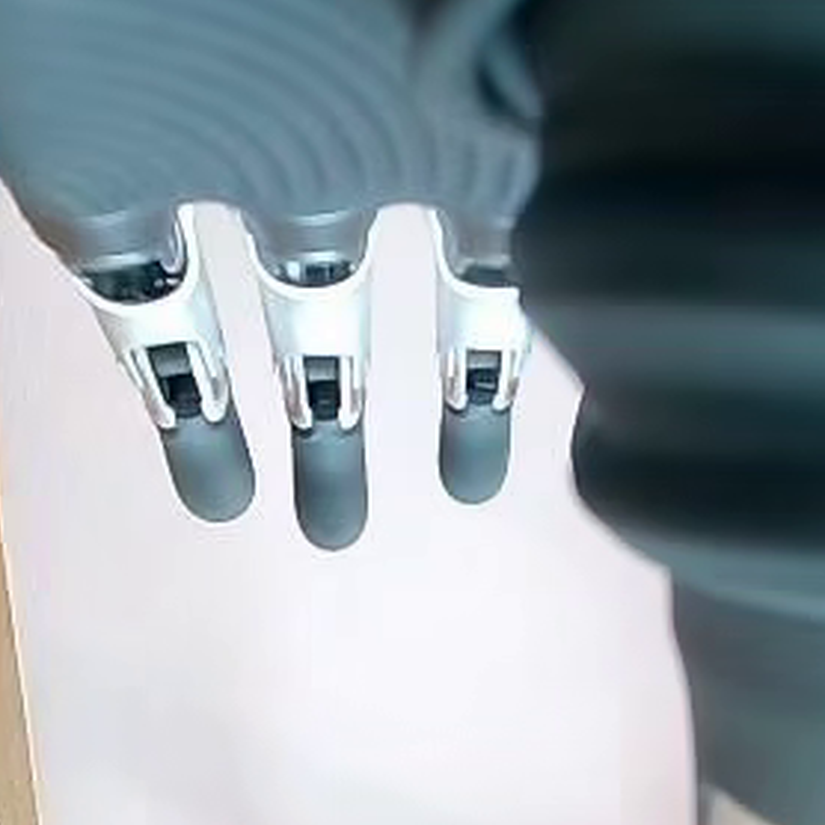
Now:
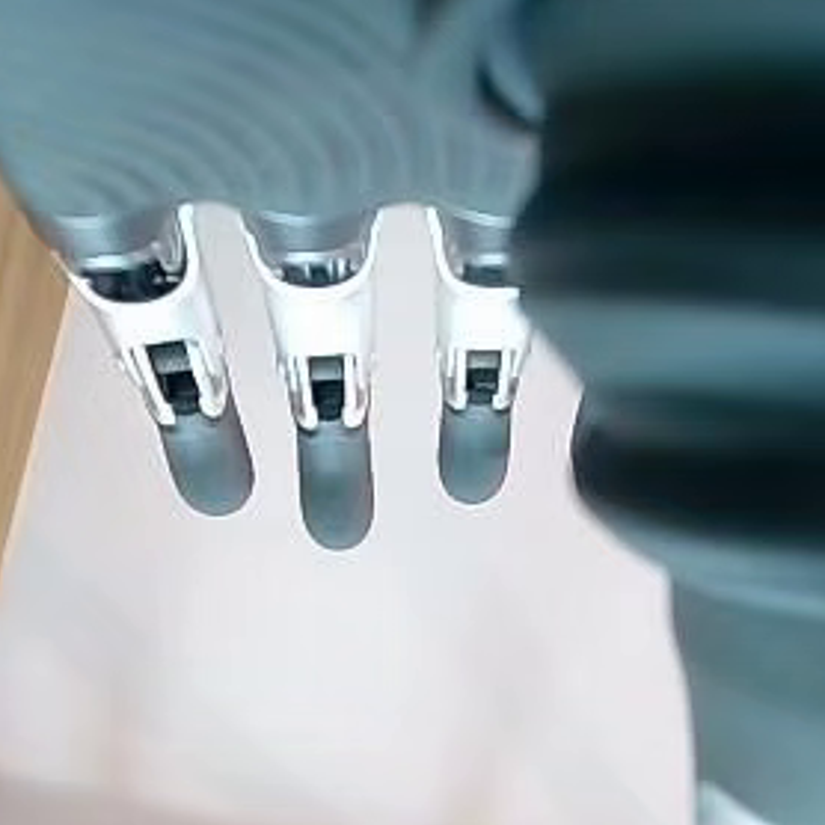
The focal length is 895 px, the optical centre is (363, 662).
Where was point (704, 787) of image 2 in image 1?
on the gripper
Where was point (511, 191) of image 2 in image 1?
on the gripper
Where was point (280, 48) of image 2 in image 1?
on the gripper
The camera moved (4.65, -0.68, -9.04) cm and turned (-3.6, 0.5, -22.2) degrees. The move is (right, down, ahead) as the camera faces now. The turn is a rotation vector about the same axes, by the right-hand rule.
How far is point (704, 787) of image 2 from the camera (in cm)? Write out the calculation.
Match in image 1: it moves with the camera, so can't triangulate
Depth ~ 8.3 cm
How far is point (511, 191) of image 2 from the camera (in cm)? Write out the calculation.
Match in image 1: it moves with the camera, so can't triangulate
Depth ~ 7.0 cm
